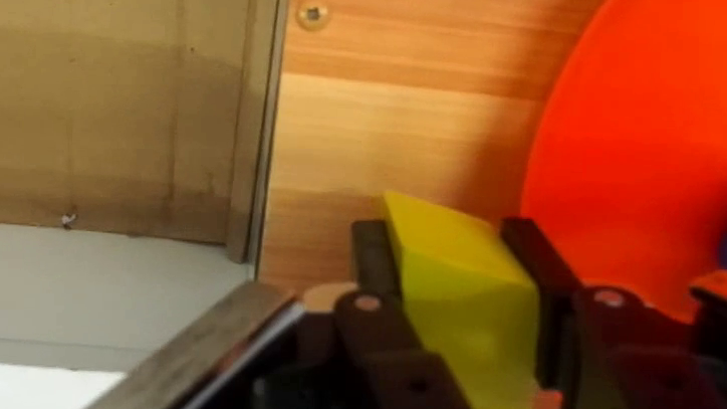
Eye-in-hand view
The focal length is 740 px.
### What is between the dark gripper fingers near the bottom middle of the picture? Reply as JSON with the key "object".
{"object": "yellow block"}

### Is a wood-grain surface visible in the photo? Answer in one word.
Yes

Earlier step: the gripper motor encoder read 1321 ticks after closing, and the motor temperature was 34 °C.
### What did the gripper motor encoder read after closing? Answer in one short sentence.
The encoder read 1321 ticks.

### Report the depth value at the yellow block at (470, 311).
14.9 cm

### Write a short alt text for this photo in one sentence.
A gripper holds a yellow block over a wood-grain surface, with a round orange object to the right.

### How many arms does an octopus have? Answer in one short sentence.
An octopus has eight arms.

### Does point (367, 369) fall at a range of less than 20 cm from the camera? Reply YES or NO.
YES

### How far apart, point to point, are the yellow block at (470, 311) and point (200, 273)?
14.1 cm

